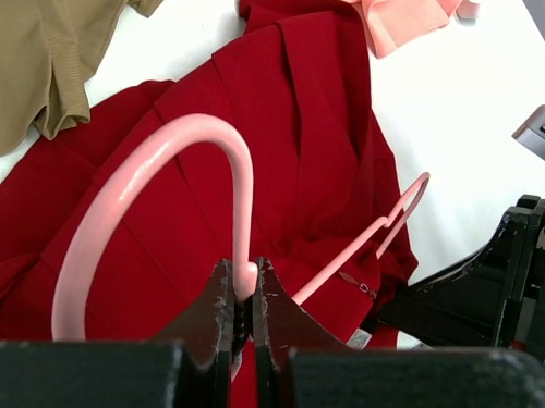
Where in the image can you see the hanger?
[143, 168]

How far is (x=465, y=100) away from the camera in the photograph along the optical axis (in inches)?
18.44

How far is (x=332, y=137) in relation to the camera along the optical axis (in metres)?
0.332

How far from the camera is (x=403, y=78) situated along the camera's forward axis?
0.441m

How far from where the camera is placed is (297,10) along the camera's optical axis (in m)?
0.369

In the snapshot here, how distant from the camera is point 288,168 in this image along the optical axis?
32.0cm

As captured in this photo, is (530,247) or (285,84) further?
(285,84)

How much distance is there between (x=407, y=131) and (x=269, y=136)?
172 mm

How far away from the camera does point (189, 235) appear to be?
284 mm

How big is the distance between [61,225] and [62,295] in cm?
20.3

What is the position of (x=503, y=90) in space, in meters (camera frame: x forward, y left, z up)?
(0.496, -0.259, 0.127)

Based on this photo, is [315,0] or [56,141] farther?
[315,0]

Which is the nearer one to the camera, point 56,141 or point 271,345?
point 271,345

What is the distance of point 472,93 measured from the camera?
1.559 ft

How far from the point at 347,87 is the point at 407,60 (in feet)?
0.446

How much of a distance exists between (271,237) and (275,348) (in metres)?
0.241

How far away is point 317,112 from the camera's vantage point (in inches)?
12.94

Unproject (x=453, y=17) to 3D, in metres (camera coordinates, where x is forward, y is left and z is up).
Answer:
(0.496, -0.204, 0.210)
